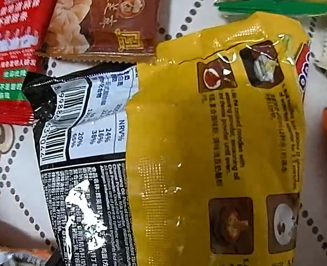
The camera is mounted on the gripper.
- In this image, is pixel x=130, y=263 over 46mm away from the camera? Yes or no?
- Yes.
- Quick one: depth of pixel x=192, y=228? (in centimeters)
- It's about 6.5cm away.
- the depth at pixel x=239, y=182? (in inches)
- Approximately 2.5in.
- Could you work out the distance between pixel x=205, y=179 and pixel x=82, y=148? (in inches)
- roughly 1.4in
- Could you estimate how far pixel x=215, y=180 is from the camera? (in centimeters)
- 6.5cm.
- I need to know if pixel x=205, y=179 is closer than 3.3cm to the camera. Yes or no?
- No.
